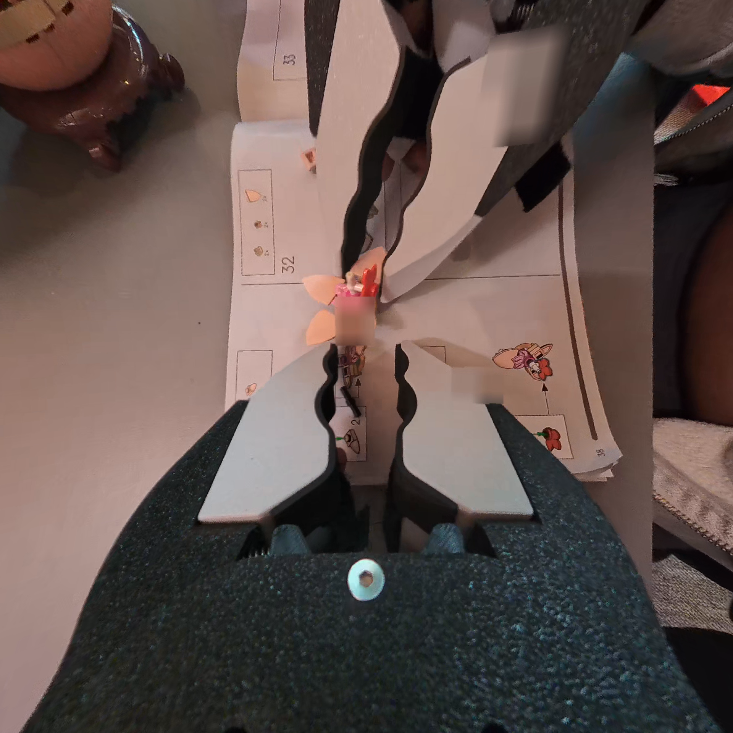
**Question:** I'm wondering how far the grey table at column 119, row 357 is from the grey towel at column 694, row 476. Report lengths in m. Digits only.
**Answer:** 0.30

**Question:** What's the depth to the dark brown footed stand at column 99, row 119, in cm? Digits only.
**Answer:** 15

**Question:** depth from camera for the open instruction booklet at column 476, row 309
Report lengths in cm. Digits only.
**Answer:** 16

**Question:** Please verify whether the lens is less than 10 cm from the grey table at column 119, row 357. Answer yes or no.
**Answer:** no

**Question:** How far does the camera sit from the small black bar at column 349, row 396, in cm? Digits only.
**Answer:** 15

